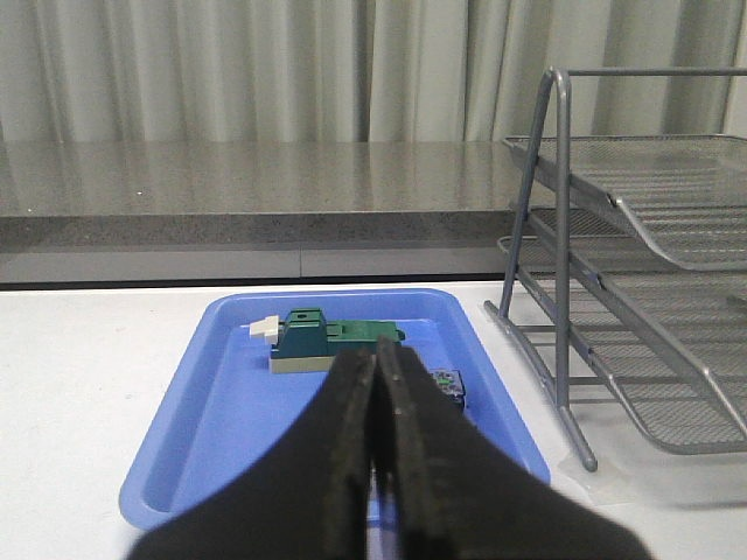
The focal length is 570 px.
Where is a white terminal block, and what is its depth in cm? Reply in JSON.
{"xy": [265, 327], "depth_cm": 52.4}
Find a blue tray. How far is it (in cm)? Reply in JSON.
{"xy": [227, 408], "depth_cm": 47.1}
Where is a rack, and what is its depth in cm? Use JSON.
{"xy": [655, 191], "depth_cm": 58.5}
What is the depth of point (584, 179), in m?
0.41
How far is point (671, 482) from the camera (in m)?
0.40
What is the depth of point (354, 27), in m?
1.24
